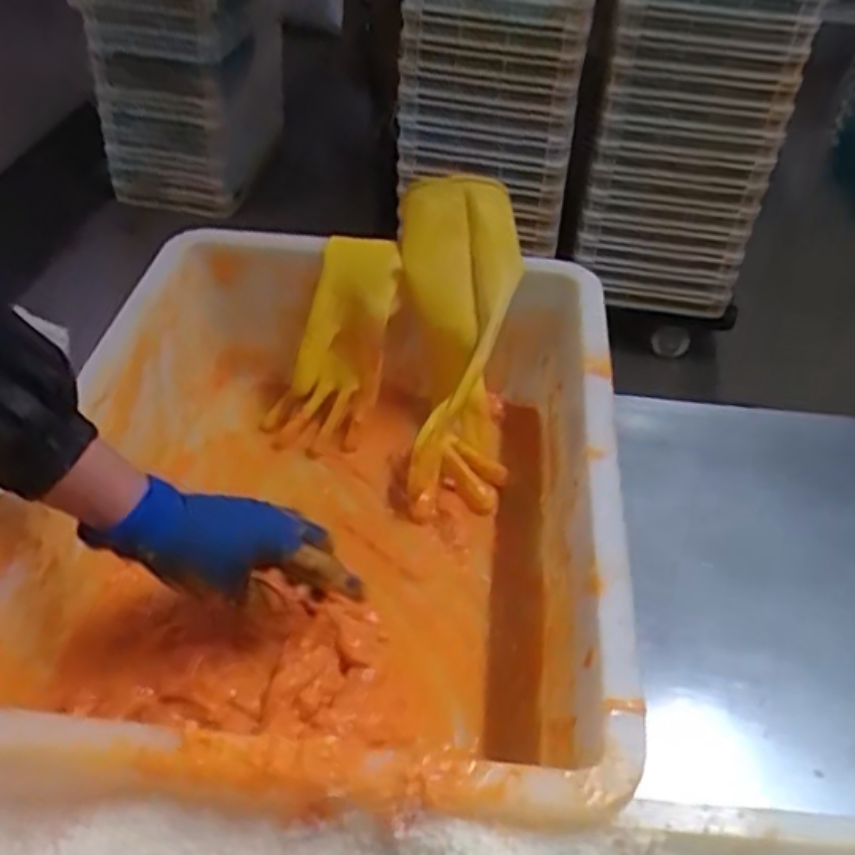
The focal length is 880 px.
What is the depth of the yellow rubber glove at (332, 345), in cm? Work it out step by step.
Opposite edges: (386, 239), (311, 453)
Real span ≈ 20.4 cm
Span in the image = √((386 − 311)² + (453 − 239)²) = 227 px
Distance from the camera = focal length × real span / span in the image = 880 × 20.4 / 227 = 79.1 cm
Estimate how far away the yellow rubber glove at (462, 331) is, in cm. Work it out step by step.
Opposite edges: (459, 174), (468, 506)
Real span ≈ 28.7 cm
Span in the image = √((468 − 459)² + (506 − 174)²) = 332 px
Distance from the camera = focal length × real span / span in the image = 880 × 28.7 / 332 = 76.1 cm
